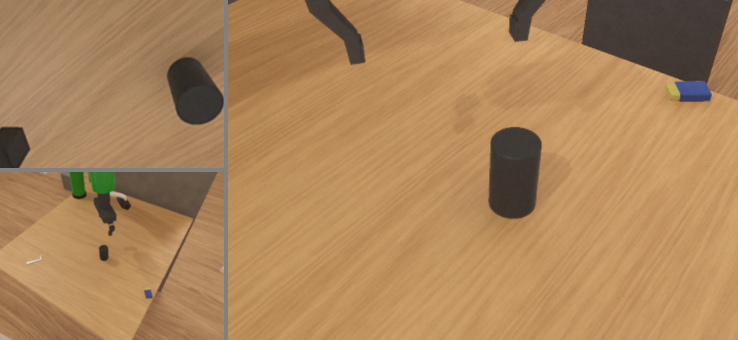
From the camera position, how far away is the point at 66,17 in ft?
0.745

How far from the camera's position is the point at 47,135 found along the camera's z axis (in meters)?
0.294

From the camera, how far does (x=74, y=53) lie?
24.2cm

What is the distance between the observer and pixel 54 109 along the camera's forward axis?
275 mm

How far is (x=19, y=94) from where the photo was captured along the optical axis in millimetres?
271

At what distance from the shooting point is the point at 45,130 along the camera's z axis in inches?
11.46
